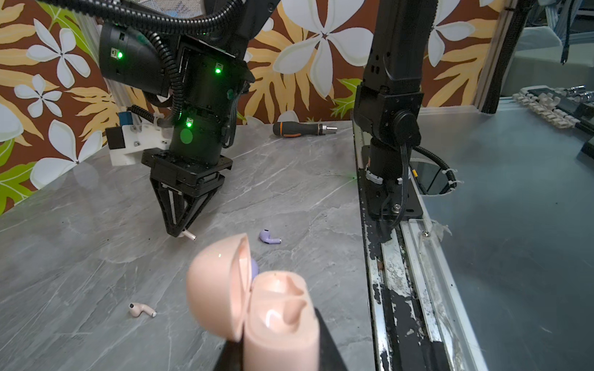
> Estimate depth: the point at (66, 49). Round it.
0.60 m.
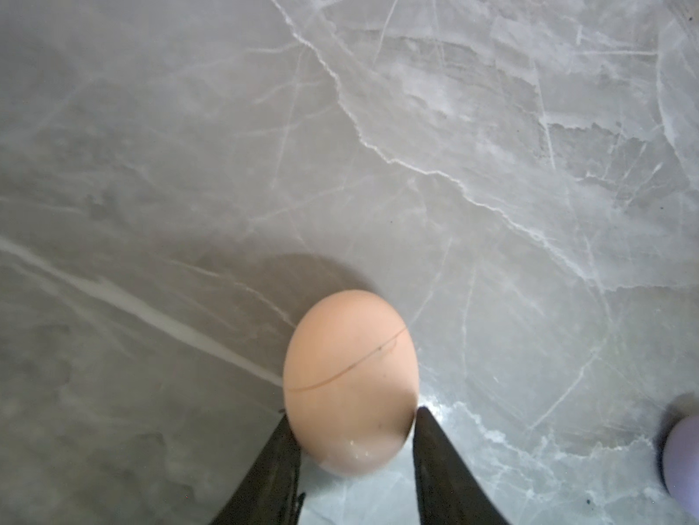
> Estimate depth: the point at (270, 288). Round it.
0.10 m.
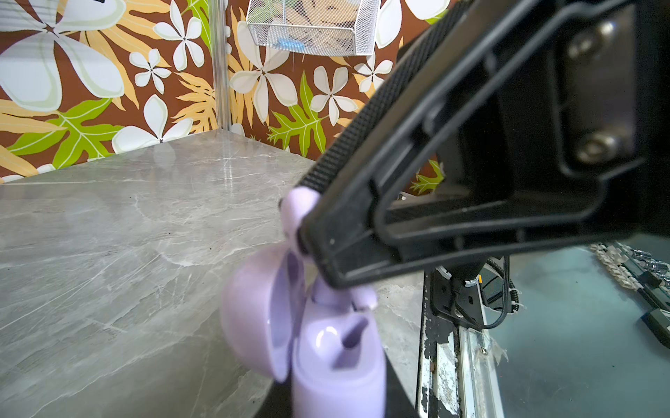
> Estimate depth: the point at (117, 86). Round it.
0.54 m.
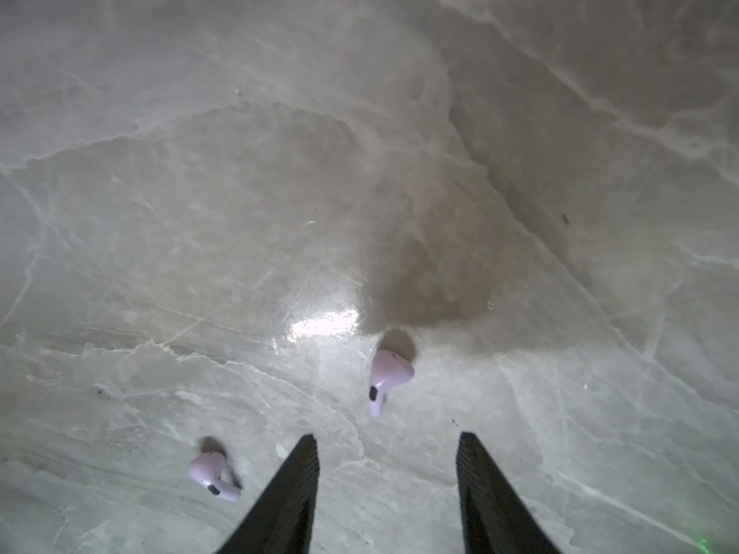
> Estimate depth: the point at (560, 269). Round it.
0.10 m.
